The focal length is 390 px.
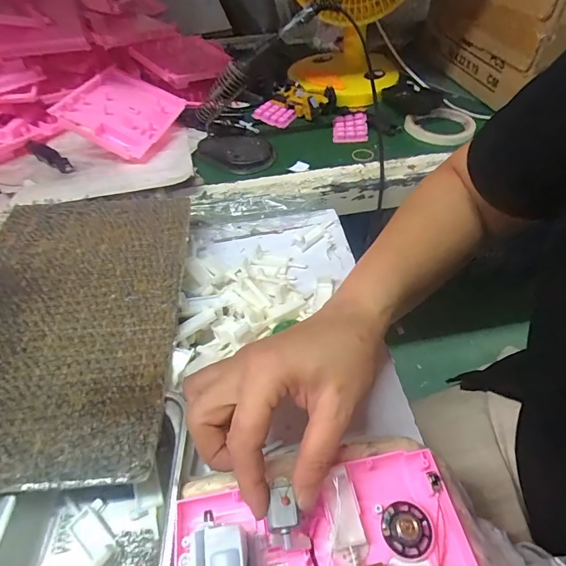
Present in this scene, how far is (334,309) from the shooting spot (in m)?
0.262

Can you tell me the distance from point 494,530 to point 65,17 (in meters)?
0.797

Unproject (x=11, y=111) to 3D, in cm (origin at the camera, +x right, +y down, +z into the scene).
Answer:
(-40.7, -25.6, 59.0)

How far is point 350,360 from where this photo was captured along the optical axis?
0.228 m

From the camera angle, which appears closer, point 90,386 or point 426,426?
point 90,386

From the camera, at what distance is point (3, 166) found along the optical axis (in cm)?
57.4

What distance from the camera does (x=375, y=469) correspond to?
257 millimetres

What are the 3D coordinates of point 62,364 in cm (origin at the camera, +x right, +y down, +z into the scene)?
(-17.1, 6.3, 30.6)

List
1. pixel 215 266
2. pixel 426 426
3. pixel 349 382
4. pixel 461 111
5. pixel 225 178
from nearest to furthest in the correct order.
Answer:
pixel 349 382 < pixel 426 426 < pixel 215 266 < pixel 225 178 < pixel 461 111

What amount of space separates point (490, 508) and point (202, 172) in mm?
476

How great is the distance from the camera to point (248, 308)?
36.7 cm

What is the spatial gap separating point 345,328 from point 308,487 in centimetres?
9.2

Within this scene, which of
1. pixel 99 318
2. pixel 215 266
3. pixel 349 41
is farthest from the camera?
pixel 349 41

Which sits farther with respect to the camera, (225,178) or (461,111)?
(461,111)

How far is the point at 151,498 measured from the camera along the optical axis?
27.5 centimetres

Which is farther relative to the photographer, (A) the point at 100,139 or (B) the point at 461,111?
(B) the point at 461,111

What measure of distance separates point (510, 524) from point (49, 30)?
0.815 meters

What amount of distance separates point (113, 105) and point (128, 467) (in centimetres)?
52.5

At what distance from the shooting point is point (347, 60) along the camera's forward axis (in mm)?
733

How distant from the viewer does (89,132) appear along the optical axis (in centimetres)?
54.1

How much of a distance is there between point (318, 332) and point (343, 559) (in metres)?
0.129

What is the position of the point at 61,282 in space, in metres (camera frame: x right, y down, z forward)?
(-0.203, -0.001, 0.361)

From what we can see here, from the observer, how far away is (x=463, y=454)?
346 millimetres
